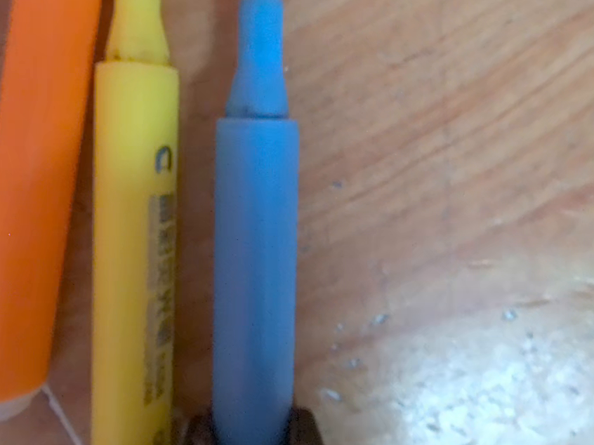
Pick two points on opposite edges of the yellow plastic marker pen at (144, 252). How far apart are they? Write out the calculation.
Real size ≈ 1.5 cm
Edges: (93, 252), (177, 253)
Size in pixels = sqrt((177 - 93)^2 + (253 - 252)^2) = 84 px
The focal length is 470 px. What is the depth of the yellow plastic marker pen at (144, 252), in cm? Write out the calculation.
Distance = focal length * real size / size in pixels = 470 * 1.5 / 84 = 8.4 cm
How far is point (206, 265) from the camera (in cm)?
9.7
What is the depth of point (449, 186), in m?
0.092
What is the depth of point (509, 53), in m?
0.089
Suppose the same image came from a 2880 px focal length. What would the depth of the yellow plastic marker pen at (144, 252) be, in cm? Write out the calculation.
Distance = focal length * real size / size in pixels = 2880 * 1.5 / 84 = 51.4 cm
